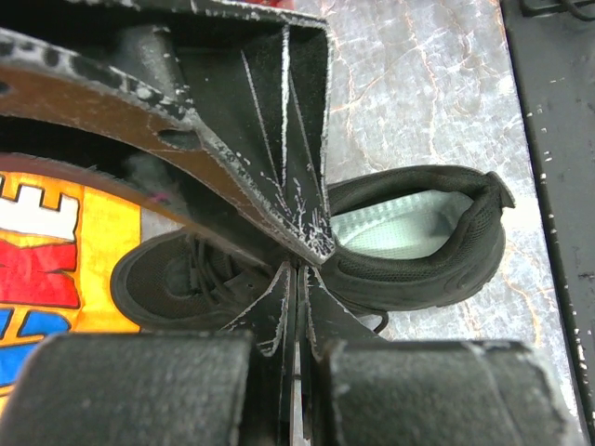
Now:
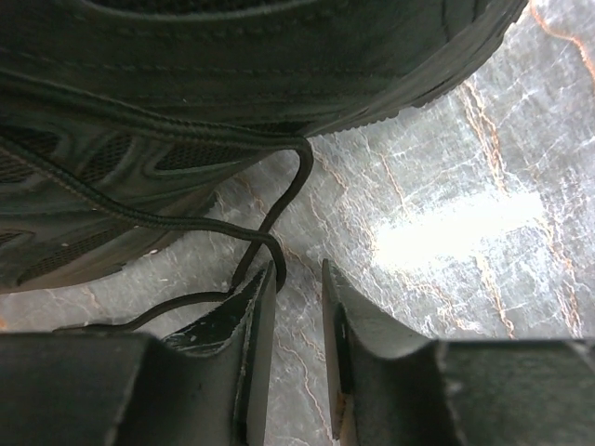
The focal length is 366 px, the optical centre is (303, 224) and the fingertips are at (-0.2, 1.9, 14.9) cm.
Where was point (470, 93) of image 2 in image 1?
[467, 306]
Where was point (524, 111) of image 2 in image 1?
[495, 322]
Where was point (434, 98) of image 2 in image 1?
[447, 305]
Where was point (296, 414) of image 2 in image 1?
out of view
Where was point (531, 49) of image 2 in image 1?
[501, 292]
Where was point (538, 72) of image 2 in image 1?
[504, 304]
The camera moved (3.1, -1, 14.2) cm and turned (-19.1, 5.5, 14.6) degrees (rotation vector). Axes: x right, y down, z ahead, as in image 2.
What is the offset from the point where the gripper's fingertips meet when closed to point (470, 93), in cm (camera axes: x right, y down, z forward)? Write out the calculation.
Match in image 1: (467, 306)
Lens distortion: small
Without the rotation = (467, 306) rotated by (19.1, -5.5, -14.6) degrees = (426, 145)
Disparity in y = 145 - 93 = 52 px
Pixels from centre = 145 - 224 = -79 px
Depth = (focal length * move down - pixels from centre * move ahead) / disparity = (366 * (-1) - (-79) * 14.2) / 52 = (-366 - (-1121.8)) / 52 = 755.8 / 52 = 14.5 cm
Right of the camera = (x - centre x) * depth / focal length = (470 - 303) * 14.5 / 366 = 6.6 cm
Down from the camera = (y - centre y) * depth / focal length = (93 - 224) * 14.5 / 366 = -5.2 cm
Offset = (right, down, depth) - fingertips = (6.6, -5.2, 14.5) - (-0.2, 1.9, 14.9) = (6.8, -7.1, -0.4) cm
Is that point where the fingertips would close? no
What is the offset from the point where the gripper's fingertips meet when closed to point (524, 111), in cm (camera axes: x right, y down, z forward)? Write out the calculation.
Match in image 1: (495, 322)
Lens distortion: small
Without the rotation = (495, 322) rotated by (19.1, -5.5, -14.6) degrees = (453, 153)
Disparity in x = 453 - 524 = -71 px
Pixels from centre = 453 - 303 = 150 px
Depth = (focal length * move right - pixels from centre * move ahead) / disparity = (366 * 3.1 - 150 * 14.2) / (-71) = (1134.6 - 2130) / (-71) = -995.4 / (-71) = 14.0 cm
Right of the camera ≈ 8.6 cm
Down from the camera ≈ -4.4 cm
Offset = (right, down, depth) - fingertips = (8.6, -4.4, 14.0) - (-0.2, 1.9, 14.9) = (8.8, -6.3, -0.9) cm
Is that point where the fingertips would close? no
